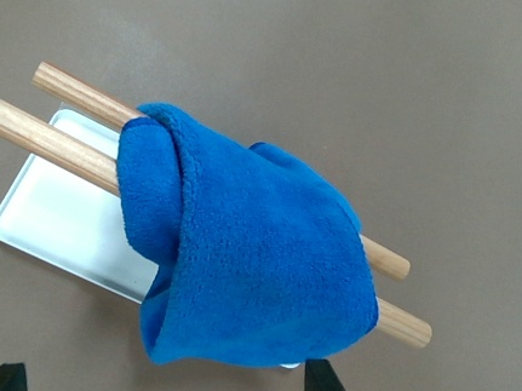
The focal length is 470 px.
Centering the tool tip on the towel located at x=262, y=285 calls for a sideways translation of 4 cm right.
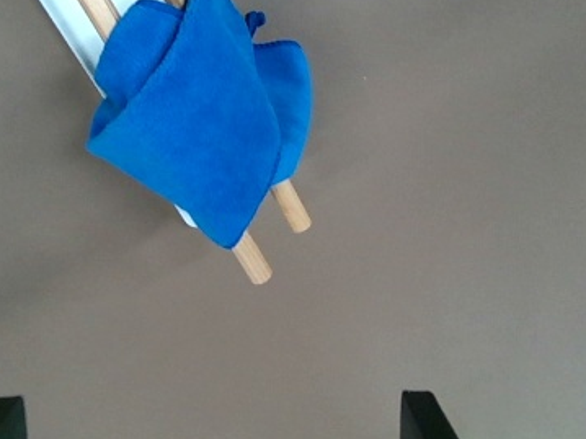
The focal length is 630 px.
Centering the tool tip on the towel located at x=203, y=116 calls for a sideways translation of 2 cm left.
